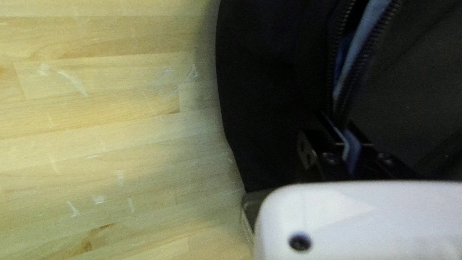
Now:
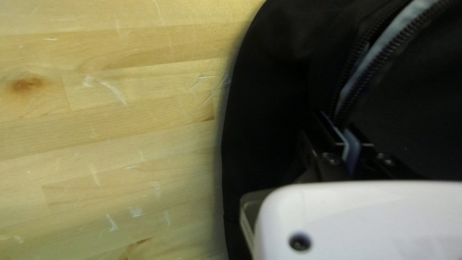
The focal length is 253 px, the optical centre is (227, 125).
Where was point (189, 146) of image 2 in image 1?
[154, 137]
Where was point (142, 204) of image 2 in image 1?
[104, 192]
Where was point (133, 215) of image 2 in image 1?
[96, 202]
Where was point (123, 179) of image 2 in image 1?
[84, 168]
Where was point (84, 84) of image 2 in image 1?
[39, 72]
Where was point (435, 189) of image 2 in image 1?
on the gripper
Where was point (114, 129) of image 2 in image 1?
[73, 119]
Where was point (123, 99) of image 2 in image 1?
[83, 89]
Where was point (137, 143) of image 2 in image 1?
[99, 133]
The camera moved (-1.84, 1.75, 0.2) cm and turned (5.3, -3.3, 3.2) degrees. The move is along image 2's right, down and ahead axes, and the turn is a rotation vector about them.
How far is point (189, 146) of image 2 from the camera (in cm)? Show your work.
Match in image 1: (154, 137)
Lens distortion: small
Corrected for the turn = (154, 137) rotated by (-5.3, 3.3, -3.2) degrees = (170, 164)
Disparity in x = 170 - 189 = -19 px
Pixels from centre = 170 - 227 = -57 px
Depth = (focal length · move right - pixels from centre · move ahead) / disparity = (253 · (-1.84) - (-57) · 0.2) / (-19) = (-465.52 - (-11.4)) / (-19) = -454.12 / (-19) = 23.9 cm
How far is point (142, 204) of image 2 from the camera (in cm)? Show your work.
Match in image 1: (104, 192)
Lens distortion: small
Corrected for the turn = (104, 192) rotated by (-5.3, 3.3, -3.2) degrees = (123, 222)
Disparity in x = 123 - 142 = -19 px
Pixels from centre = 123 - 227 = -104 px
Depth = (focal length · move right - pixels from centre · move ahead) / disparity = (253 · (-1.84) - (-104) · 0.2) / (-19) = (-465.52 - (-20.8)) / (-19) = -444.72 / (-19) = 23.4 cm
